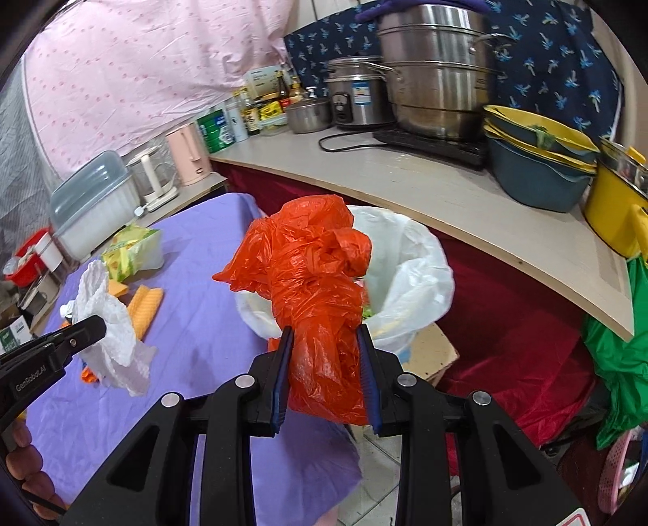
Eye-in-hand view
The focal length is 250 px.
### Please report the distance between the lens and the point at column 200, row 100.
85.9 cm.

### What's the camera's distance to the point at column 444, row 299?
25.1 cm.

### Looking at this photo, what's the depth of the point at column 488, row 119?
32.0 cm.

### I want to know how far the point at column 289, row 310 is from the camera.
11.9 cm.

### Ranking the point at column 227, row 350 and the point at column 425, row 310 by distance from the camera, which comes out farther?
The point at column 227, row 350.

